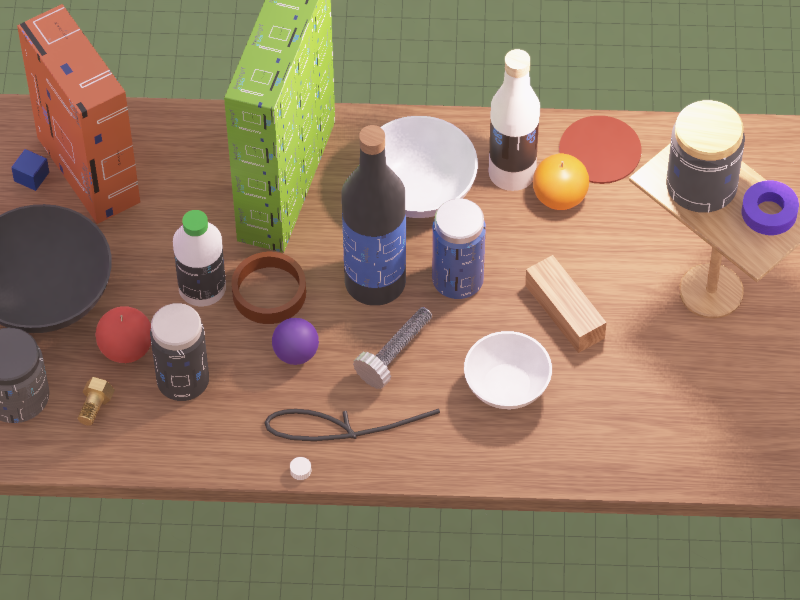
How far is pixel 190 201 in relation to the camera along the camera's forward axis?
372.0 centimetres

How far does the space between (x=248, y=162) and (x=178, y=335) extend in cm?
23.3

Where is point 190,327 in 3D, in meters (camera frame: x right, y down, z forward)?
(-0.245, 0.032, 3.464)

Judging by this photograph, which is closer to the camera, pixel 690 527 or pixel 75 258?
pixel 75 258

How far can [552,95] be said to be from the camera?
190.62 inches

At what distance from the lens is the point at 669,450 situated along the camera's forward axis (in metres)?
3.52

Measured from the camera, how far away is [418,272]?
3.66 meters

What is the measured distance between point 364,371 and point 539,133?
1.419 feet

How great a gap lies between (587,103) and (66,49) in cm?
145.7

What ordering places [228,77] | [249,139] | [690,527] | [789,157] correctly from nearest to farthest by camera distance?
[249,139] → [789,157] → [690,527] → [228,77]

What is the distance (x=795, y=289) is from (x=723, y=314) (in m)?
0.10

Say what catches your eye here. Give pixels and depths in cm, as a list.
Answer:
- cube [30,169]: 370.8 cm
- jar [179,352]: 346.6 cm

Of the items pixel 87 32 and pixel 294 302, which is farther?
pixel 87 32

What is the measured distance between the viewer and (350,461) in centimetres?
351.3

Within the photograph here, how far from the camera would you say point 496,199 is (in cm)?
371.9

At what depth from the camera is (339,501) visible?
11.499 ft

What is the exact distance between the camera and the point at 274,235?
3.65 metres

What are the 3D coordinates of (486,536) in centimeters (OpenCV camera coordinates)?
(12.9, 35.1, 439.5)
